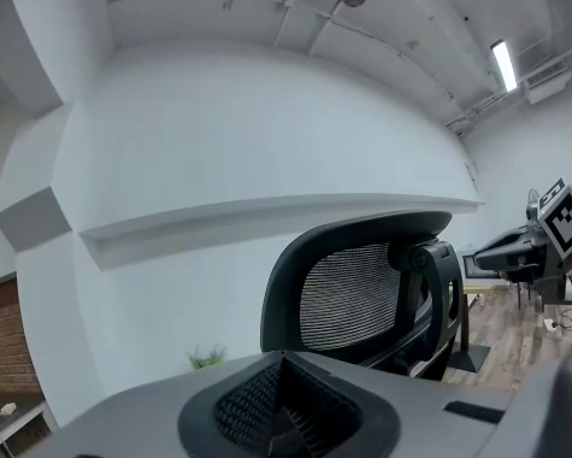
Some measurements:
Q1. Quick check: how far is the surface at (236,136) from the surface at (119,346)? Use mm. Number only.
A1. 1188

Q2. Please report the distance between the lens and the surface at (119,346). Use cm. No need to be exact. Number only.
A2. 54

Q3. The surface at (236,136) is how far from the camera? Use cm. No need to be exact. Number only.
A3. 91

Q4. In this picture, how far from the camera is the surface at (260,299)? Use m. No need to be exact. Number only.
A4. 0.86

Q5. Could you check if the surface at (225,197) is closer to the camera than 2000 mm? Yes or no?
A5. Yes

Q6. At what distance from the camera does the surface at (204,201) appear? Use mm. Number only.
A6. 754

